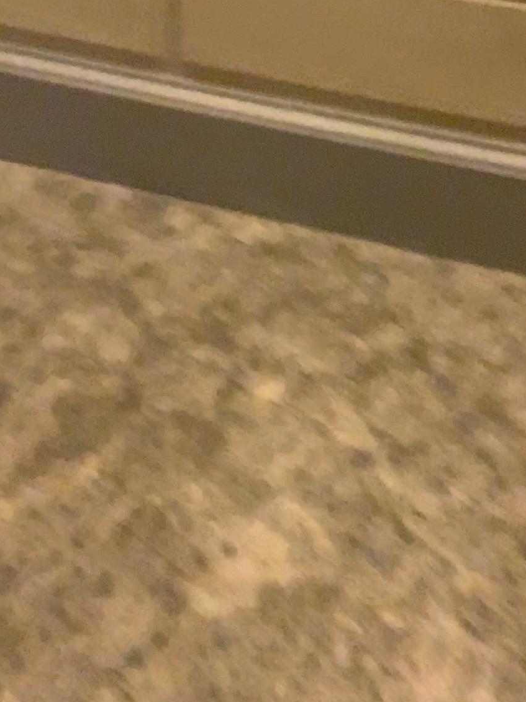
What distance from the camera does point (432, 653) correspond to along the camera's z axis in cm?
152

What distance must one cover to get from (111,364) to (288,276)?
0.50m

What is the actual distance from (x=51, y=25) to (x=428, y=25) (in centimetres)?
95

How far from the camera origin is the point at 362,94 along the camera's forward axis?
231 centimetres

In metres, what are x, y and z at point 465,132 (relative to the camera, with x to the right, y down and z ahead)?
(0.47, -0.51, 2.28)

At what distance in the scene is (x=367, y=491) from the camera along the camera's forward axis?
5.87 ft

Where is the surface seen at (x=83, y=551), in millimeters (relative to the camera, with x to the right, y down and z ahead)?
(-292, 327, 1651)

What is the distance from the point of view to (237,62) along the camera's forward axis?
7.80 ft

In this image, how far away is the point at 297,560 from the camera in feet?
5.44

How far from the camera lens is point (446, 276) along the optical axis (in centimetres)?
234

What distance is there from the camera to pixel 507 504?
1776 millimetres

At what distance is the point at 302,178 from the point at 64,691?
1.39 m

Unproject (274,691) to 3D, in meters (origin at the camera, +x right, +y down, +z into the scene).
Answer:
(0.02, 0.49, 1.46)

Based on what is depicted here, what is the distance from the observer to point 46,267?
90.4 inches

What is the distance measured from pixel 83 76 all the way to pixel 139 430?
1.06 m

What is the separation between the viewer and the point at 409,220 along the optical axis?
2403 mm
